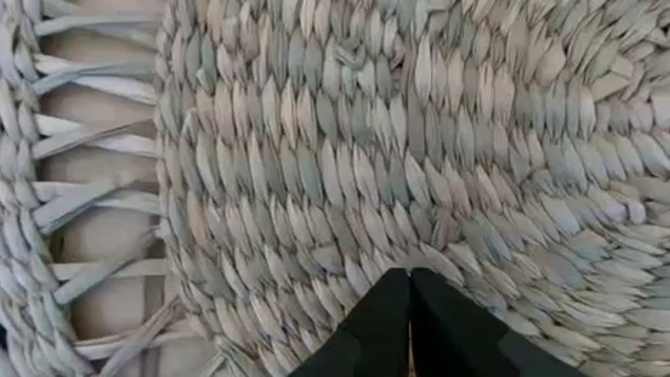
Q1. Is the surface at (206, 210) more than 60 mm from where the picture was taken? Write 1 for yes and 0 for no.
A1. 1

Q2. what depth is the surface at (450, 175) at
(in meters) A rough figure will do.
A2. In this image, the depth of the surface at (450, 175) is roughly 0.11 m.

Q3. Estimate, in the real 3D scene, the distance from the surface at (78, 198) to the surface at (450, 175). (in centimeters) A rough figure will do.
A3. The 3D distance between the surface at (78, 198) and the surface at (450, 175) comes to 10 cm.

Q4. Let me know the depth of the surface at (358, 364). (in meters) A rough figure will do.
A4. From the viewpoint of this photo, the surface at (358, 364) is 0.06 m away.

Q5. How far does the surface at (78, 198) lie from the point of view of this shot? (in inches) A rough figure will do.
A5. Measured from the camera, the surface at (78, 198) is 5 in away.

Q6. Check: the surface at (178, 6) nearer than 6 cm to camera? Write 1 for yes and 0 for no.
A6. 0

